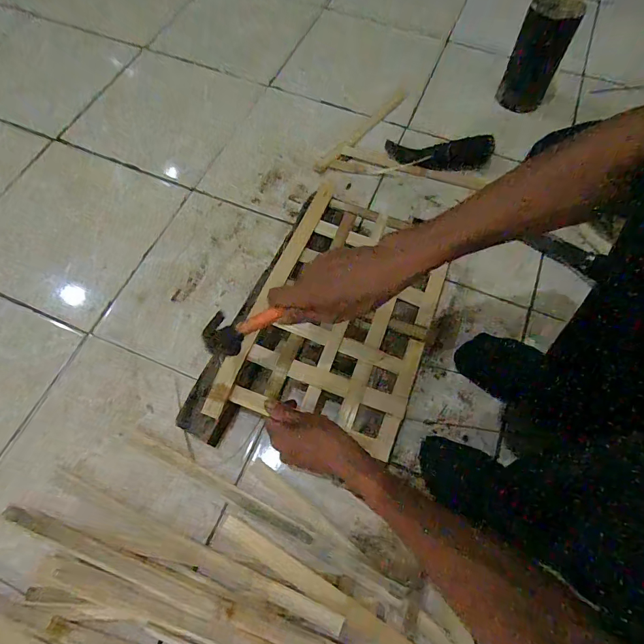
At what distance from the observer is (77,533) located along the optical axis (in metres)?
0.460

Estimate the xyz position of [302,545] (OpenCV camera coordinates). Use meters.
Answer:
(-0.023, 0.266, 0.464)

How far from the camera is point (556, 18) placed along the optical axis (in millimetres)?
601

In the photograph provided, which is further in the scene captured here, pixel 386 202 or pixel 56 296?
pixel 386 202

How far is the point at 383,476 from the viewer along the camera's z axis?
49.5cm

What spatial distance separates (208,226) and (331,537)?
1.635 ft

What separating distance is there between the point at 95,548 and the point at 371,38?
39.63 inches

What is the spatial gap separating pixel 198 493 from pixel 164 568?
84mm

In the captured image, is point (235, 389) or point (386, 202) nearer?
point (235, 389)

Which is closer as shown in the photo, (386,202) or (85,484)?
(85,484)

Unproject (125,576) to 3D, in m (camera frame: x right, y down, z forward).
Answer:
(-0.222, 0.288, 0.441)

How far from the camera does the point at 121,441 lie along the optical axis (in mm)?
516

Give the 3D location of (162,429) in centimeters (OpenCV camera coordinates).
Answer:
(-21.3, 14.4, 52.1)

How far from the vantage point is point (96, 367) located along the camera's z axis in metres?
0.561

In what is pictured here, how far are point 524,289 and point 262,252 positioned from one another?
0.417m

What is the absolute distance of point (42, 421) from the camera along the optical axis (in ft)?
1.748

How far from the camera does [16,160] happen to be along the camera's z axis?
697mm

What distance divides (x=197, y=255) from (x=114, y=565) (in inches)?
16.93

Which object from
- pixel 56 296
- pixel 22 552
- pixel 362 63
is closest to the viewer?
pixel 22 552

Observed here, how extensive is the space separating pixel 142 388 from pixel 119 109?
578 mm

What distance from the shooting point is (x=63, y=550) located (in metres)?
0.452

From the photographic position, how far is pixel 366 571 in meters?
0.455

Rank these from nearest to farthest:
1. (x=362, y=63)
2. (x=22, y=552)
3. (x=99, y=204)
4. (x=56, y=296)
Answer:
(x=22, y=552) < (x=56, y=296) < (x=99, y=204) < (x=362, y=63)
